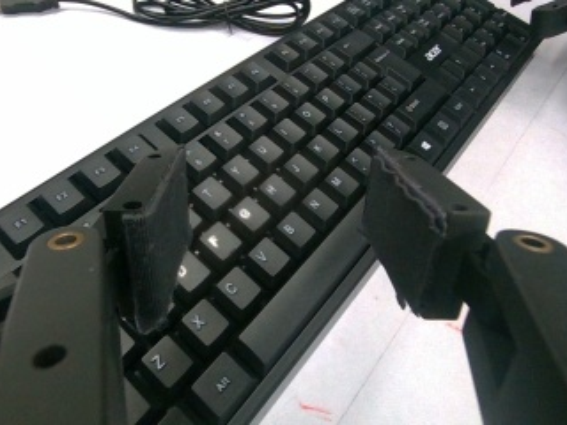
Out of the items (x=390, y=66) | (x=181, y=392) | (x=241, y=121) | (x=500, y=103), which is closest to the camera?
(x=181, y=392)

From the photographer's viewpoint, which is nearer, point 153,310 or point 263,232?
point 153,310

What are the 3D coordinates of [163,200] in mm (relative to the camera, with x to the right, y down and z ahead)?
(-28, -3, 87)

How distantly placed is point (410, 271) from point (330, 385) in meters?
0.085

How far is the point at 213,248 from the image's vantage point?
0.158 metres

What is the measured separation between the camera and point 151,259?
0.080m

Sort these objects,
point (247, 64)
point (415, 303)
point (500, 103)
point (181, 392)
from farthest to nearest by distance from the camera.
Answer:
point (500, 103)
point (247, 64)
point (181, 392)
point (415, 303)

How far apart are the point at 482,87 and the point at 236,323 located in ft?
0.740

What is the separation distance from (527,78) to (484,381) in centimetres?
31.6

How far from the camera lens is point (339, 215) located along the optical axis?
184 millimetres

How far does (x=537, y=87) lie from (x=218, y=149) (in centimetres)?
26.7

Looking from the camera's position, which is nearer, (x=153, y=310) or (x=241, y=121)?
(x=153, y=310)

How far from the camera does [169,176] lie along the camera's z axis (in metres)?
0.093

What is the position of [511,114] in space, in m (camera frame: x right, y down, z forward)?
(0.161, -0.070, 0.285)

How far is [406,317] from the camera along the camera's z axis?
18.1cm

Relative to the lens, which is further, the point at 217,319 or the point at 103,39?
the point at 103,39

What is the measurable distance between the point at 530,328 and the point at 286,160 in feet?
0.484

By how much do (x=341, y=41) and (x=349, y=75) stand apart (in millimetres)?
28

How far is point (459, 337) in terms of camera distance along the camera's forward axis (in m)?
0.182

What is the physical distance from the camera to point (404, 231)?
9.6cm

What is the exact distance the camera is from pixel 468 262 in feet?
0.270

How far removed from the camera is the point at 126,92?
0.214 meters

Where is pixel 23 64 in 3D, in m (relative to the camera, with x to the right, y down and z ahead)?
(-0.150, -0.086, 0.208)
